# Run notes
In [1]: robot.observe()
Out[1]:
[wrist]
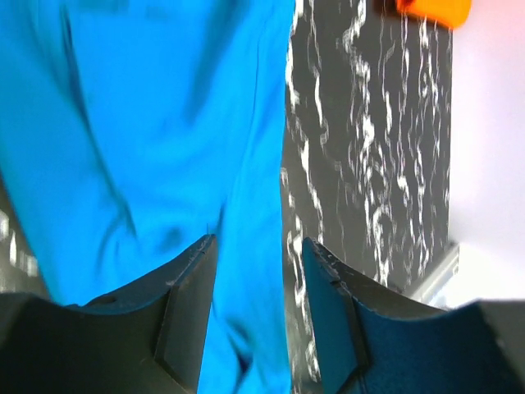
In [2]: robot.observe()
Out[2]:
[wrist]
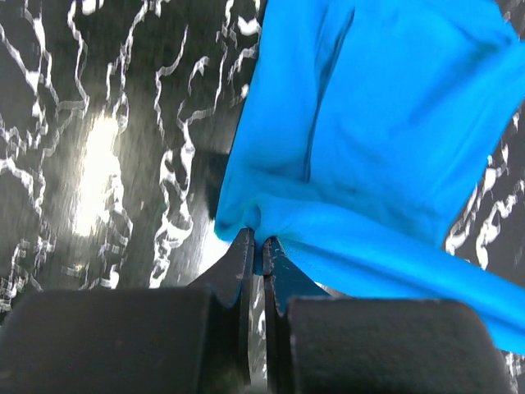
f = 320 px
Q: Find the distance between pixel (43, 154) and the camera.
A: ~23.2 centimetres
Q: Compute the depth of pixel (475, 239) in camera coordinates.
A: ~34.3 centimetres
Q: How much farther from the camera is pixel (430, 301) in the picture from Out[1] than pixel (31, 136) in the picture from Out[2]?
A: 48.3 centimetres
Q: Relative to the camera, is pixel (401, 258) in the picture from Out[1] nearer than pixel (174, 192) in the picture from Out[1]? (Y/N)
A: N
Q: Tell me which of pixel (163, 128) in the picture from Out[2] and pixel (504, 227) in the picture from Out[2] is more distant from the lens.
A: Pixel (504, 227) in the picture from Out[2]
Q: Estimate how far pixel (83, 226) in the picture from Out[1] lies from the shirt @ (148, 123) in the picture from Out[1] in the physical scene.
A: ~9.0 centimetres
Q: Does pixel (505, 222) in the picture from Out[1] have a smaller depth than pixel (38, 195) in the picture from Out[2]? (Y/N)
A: N
